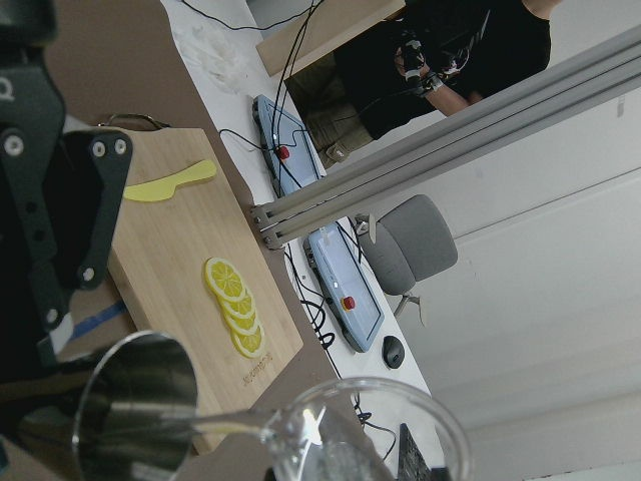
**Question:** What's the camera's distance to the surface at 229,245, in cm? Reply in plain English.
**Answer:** In this image, the depth of the surface at 229,245 is roughly 57.8 cm.

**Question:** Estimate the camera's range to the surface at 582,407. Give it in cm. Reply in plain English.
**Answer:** From where the picture was taken, the surface at 582,407 is about 223.9 cm away.

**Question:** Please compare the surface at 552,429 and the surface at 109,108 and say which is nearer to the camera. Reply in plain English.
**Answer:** Weighing the surface at 552,429 against the surface at 109,108 for camera distance, the nearer is the surface at 109,108.

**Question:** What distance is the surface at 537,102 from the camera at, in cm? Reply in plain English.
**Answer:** The surface at 537,102 lies at roughly 53.3 cm from the camera.

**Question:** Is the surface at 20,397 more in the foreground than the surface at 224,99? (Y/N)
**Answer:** Y

